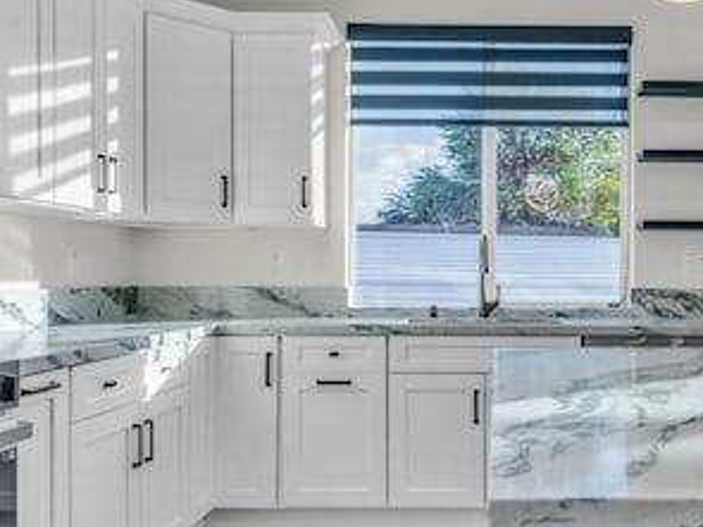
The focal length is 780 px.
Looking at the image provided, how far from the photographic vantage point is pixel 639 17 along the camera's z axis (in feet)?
12.3

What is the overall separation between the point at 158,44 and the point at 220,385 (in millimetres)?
1478

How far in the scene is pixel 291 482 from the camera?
3.39m

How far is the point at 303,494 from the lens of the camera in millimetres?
3383

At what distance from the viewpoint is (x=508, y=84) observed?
3861 millimetres

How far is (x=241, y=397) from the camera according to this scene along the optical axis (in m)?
3.42

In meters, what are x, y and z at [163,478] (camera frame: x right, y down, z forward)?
(-0.65, 0.77, 2.96)

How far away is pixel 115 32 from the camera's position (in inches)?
130

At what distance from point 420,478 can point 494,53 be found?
82.2 inches

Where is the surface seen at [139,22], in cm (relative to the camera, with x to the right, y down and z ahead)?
(-85, -100, 349)

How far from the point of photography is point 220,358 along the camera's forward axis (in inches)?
135

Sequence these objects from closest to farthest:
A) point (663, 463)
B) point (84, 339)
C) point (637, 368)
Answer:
point (663, 463) < point (637, 368) < point (84, 339)

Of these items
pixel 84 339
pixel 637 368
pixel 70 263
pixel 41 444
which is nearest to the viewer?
pixel 637 368

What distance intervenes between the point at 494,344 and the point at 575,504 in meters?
2.54

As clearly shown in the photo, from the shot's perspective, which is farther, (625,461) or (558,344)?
(558,344)

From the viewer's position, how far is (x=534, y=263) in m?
3.94

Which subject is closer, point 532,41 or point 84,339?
point 84,339

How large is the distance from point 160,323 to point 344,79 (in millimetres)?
1475

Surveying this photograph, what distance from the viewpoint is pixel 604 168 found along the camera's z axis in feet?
12.7

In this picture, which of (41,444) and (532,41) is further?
(532,41)

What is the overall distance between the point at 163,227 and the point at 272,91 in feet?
2.92

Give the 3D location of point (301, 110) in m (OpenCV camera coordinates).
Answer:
(-0.21, -0.70, 3.70)

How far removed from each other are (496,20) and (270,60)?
1.14 m
